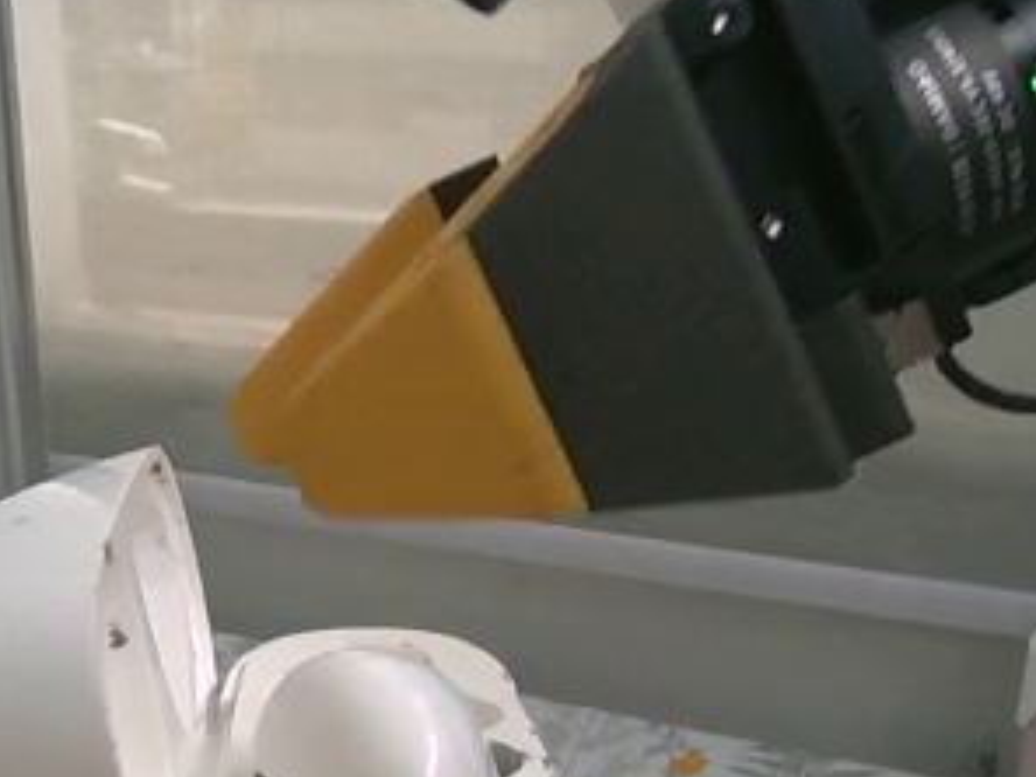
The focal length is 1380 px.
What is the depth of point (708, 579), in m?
0.861
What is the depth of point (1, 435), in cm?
96.9
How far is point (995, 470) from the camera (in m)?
0.783
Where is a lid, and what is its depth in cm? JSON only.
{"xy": [40, 656], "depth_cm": 6.8}
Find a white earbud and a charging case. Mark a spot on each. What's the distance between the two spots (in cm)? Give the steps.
White earbud: pixel (372, 764), depth ≈ 6.8 cm
Charging case: pixel (61, 743), depth ≈ 6.7 cm
Offset across the image ≈ 1.5 cm
Depth offset = 6.8 - 6.7 = 0.1 cm
Distance = √(offset across the image² + depth offset²) = √(1.5² + 0.1²) = 1.5 cm
